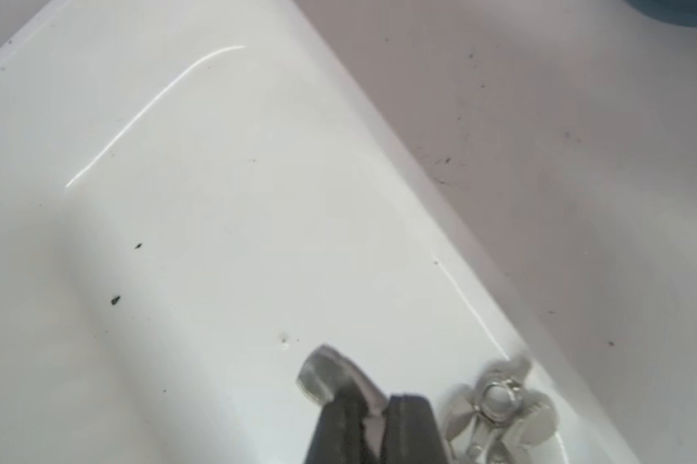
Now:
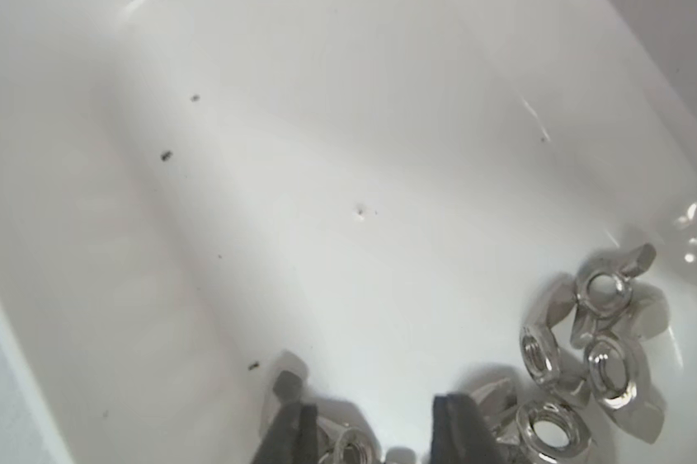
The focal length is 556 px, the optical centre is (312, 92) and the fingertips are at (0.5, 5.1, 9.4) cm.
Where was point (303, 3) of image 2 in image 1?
[225, 156]
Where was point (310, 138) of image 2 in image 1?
[237, 275]
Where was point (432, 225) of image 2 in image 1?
[345, 349]
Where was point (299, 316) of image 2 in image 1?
[237, 442]
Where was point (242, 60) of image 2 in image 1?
[176, 210]
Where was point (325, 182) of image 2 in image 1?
[252, 315]
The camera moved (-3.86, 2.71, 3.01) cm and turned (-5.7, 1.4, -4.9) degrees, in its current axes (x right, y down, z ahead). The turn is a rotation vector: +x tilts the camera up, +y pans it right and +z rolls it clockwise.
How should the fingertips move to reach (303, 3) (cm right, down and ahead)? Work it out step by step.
In image 1: (225, 156)
Lens distortion: small
With the camera's turn undone = (225, 156) rotated by (5.7, -1.4, 4.9) degrees = (209, 92)
Parallax in x = 209 - 303 = -94 px
Pixels from centre = 209 - 312 = -103 px
Depth = (focal length * move right - pixels from centre * move ahead) / parallax = (556 * (-3.86) - (-103) * 3.01) / (-94) = (-2146.16 - (-310.03)) / (-94) = -1836.13 / (-94) = 19.5 cm
Right of the camera ~ -0.3 cm
Down from the camera ~ -2.9 cm
From the fingertips = (right, down, depth) - fingertips = (-0.3, -2.9, 19.5) - (0.5, 5.1, 9.4) = (-0.8, -8.0, 10.1) cm
Between the fingers? no
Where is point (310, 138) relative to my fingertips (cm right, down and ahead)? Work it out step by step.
In image 1: (237, 275)
Lens distortion: small
With the camera's turn undone = (237, 275) rotated by (5.7, -1.4, 4.9) degrees = (213, 209)
Parallax in x = 213 - 310 = -97 px
Pixels from centre = 213 - 312 = -99 px
Depth = (focal length * move right - pixels from centre * move ahead) / parallax = (556 * (-3.86) - (-99) * 3.01) / (-97) = (-2146.16 - (-297.99)) / (-97) = -1848.17 / (-97) = 19.1 cm
Right of the camera = (x - centre x) * depth / focal length = (310 - 312) * 19.1 / 556 = -0.1 cm
Down from the camera = (y - centre y) * depth / focal length = (138 - 92) * 19.1 / 556 = 1.6 cm
From the fingertips = (right, down, depth) - fingertips = (-0.1, 1.6, 19.1) - (0.5, 5.1, 9.4) = (-0.6, -3.5, 9.7) cm
Between the fingers? no
